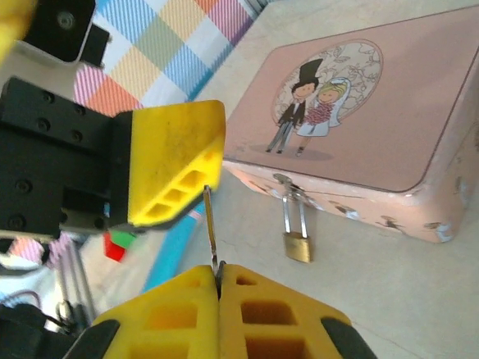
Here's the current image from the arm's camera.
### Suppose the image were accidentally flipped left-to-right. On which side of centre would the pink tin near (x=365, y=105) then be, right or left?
Left.

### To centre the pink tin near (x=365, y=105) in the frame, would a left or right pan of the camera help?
Right.

